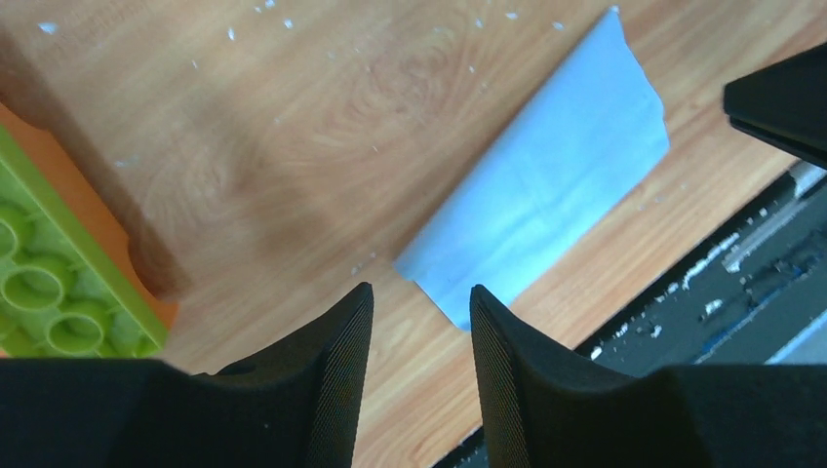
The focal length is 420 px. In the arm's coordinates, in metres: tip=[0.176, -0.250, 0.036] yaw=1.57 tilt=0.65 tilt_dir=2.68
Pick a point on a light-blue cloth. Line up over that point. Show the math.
Light-blue cloth: at (581, 145)
Where the gripper would land: (396, 261)
Error right in the image ≈ 0.085 m
Error up in the image ≈ 0.047 m
Image right, in the arm's axes = (cos(yaw), sin(yaw)) = (cos(1.57), sin(1.57)) = (0.001, 1.000)
Image up, in the arm's axes = (-sin(yaw), cos(yaw)) = (-1.000, 0.001)
Move = error right × image right + error up × image up = 0.085 × (0.001, 1.000) + 0.047 × (-1.000, 0.001) = (-0.047, 0.085) m
Target = tip + move = (0.176, -0.250) + (-0.047, 0.085) = (0.129, -0.165) m
Distance to move = √((-0.047)² + 0.085²) = 0.097 m
Lined up before moving (within 0.02 m)? 0.097 ≥ 0.02, so no
